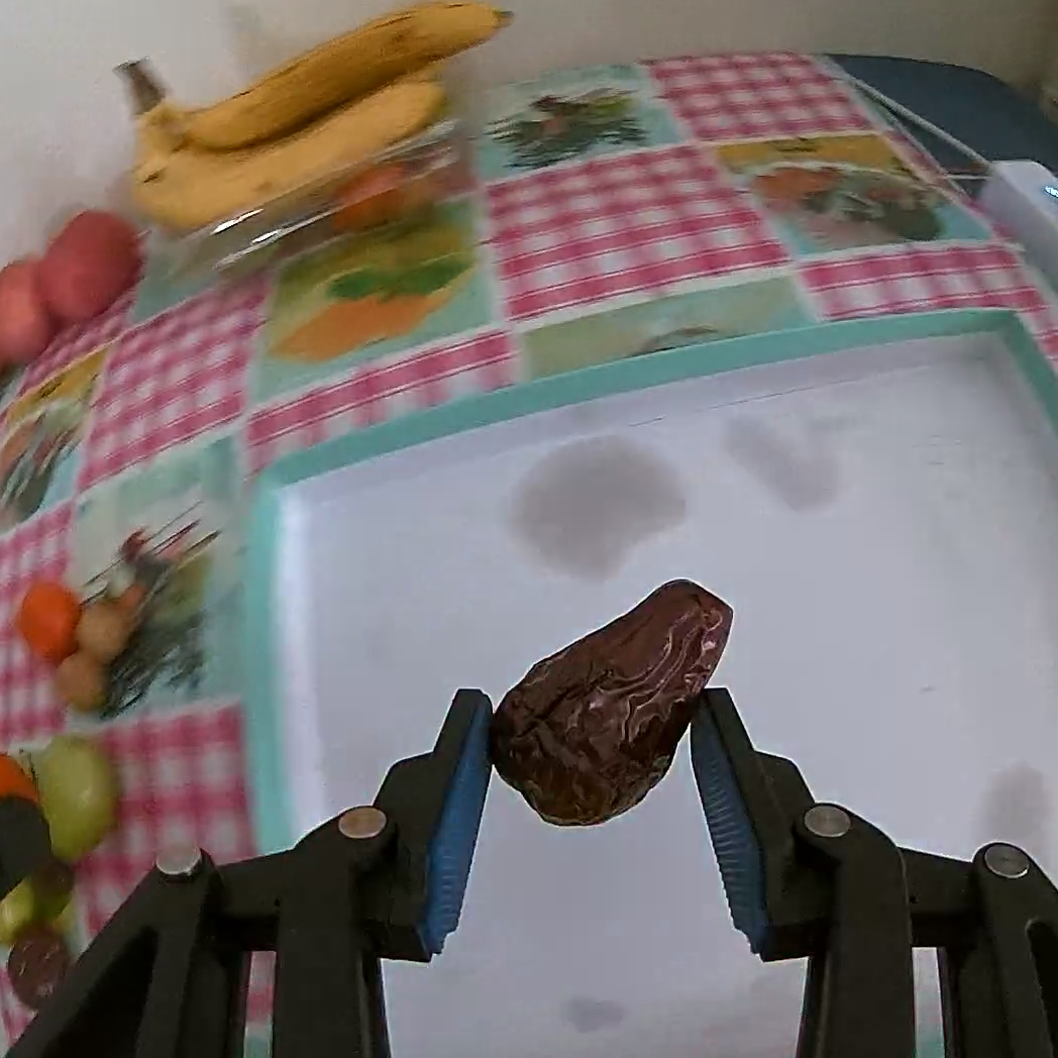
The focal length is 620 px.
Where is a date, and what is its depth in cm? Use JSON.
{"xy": [610, 713], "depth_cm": 10.6}
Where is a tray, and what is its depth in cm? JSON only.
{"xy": [959, 560], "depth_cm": 18.2}
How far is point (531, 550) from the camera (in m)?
0.202
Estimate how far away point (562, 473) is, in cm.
21.1
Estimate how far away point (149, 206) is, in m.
0.219
